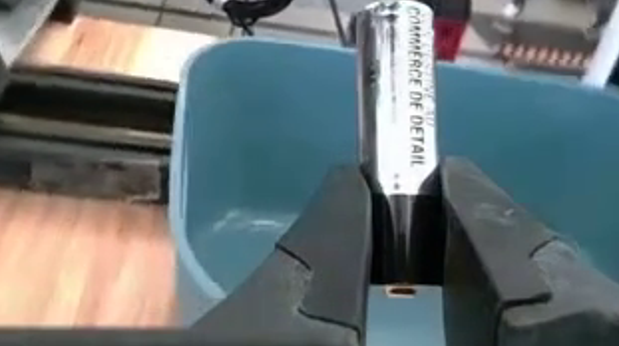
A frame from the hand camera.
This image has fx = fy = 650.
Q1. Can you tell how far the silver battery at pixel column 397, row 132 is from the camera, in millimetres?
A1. I'd say 107 millimetres.

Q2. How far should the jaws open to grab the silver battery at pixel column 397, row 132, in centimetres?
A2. It's about 1.3 centimetres across.

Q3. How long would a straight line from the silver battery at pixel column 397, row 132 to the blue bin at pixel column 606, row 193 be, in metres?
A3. I'd say 0.213 metres.

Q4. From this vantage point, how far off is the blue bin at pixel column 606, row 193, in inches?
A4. Somewhere near 11.1 inches.

